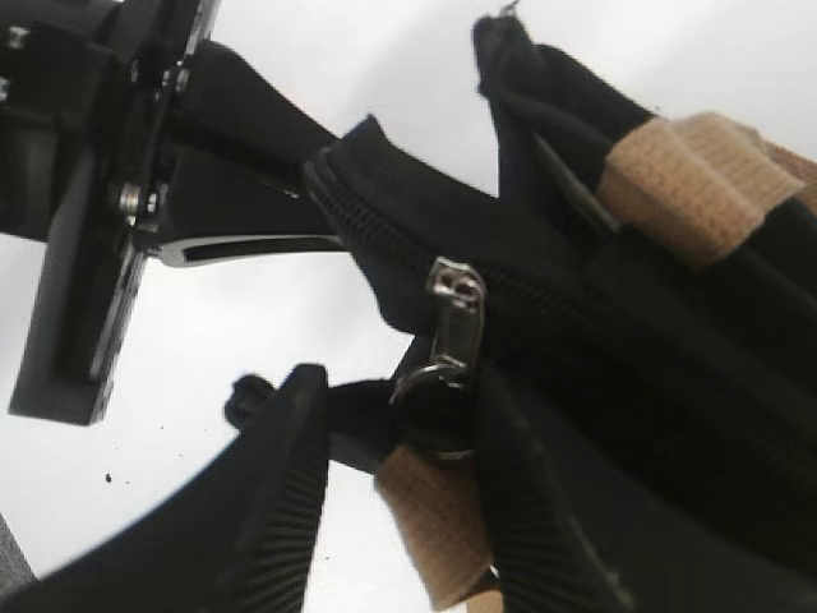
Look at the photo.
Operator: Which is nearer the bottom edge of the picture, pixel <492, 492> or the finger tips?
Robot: pixel <492, 492>
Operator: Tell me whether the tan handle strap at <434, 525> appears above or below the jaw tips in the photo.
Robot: below
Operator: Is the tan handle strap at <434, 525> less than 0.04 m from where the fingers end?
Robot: yes
